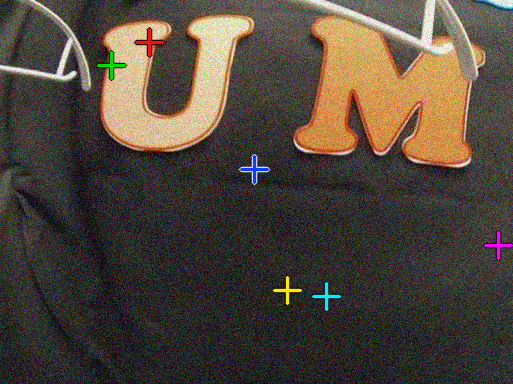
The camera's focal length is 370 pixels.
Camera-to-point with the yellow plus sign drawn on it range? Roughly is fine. About 75 centimetres.
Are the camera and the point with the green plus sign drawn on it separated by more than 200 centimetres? nope
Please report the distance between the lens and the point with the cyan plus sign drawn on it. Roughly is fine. Roughly 74 centimetres.
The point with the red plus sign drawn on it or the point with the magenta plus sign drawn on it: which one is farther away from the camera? Probably the point with the red plus sign drawn on it.
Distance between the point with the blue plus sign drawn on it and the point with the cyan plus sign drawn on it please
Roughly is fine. ~34 centimetres
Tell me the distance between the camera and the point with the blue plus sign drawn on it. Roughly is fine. About 73 centimetres from the camera.
